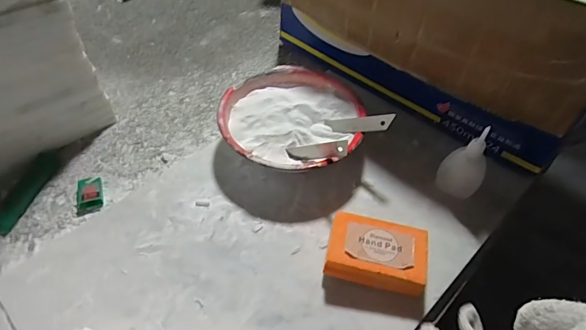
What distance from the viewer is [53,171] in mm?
480

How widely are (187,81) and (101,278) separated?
0.311 metres

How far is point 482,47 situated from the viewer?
0.413 meters

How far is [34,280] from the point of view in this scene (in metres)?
0.389

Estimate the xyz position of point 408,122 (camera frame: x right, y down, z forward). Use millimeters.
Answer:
(151, -56, 532)

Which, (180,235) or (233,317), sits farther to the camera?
(180,235)

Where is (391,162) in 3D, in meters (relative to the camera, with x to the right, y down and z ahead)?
(0.121, -0.003, 0.499)

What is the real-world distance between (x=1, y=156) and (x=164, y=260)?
23.6 cm

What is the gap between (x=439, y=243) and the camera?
420 mm

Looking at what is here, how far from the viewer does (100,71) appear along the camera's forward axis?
1.982 ft

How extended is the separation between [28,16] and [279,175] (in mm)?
296

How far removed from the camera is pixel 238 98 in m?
0.502

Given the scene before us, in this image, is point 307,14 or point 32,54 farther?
point 307,14

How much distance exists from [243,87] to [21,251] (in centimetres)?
29.8

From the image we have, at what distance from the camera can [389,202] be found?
457mm

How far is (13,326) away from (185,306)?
5.87 inches

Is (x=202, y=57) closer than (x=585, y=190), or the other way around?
(x=202, y=57)

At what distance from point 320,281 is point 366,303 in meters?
0.047

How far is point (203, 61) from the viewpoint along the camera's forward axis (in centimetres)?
62.3

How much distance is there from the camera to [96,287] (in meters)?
0.384

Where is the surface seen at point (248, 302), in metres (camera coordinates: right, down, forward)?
(-0.042, 0.129, 0.380)

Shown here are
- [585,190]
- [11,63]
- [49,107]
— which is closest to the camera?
[11,63]

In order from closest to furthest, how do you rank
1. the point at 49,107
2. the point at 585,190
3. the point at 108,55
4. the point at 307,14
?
1. the point at 49,107
2. the point at 307,14
3. the point at 108,55
4. the point at 585,190
